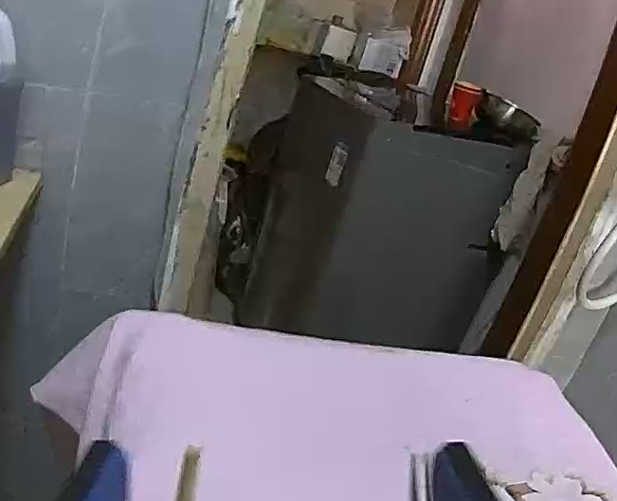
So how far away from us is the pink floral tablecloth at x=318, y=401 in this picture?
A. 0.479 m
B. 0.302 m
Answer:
A. 0.479 m
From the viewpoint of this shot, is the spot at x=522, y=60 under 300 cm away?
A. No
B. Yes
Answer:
B. Yes
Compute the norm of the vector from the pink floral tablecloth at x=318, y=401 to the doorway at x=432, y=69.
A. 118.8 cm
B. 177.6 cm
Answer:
B. 177.6 cm
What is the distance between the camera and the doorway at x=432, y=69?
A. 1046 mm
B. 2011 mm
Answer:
B. 2011 mm
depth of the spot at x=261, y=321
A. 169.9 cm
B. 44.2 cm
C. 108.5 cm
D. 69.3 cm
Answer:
A. 169.9 cm
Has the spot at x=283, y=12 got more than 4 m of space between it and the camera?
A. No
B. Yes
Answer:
A. No
